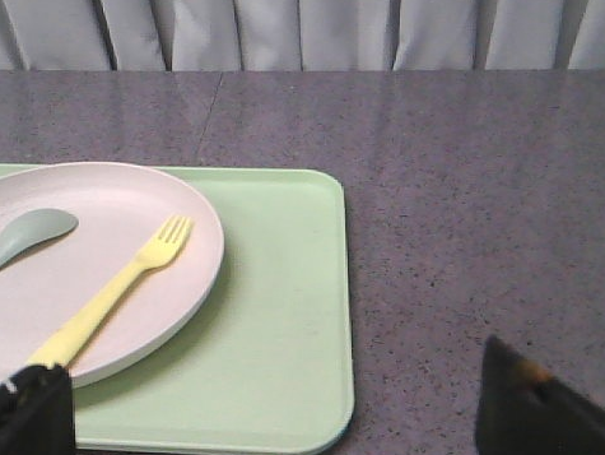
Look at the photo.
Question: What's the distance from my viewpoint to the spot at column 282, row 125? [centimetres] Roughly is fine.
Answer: 61 centimetres

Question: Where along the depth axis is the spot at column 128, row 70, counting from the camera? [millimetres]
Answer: 716 millimetres

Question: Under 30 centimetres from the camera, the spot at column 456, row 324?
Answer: no

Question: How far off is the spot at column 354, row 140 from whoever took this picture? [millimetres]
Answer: 582 millimetres

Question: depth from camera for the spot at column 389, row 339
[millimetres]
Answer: 384 millimetres

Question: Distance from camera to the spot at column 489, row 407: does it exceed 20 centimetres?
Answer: no

